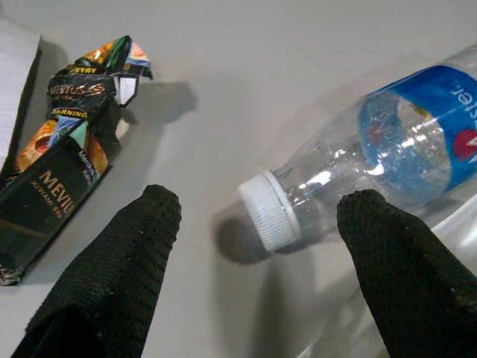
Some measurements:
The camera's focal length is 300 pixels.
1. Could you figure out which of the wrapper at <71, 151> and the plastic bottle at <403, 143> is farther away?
the wrapper
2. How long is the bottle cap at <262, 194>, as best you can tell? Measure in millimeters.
33 millimeters
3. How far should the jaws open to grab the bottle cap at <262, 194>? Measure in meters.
0.017 meters
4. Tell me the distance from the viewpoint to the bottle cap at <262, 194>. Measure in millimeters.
128 millimeters
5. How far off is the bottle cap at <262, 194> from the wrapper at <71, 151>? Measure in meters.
0.091 meters
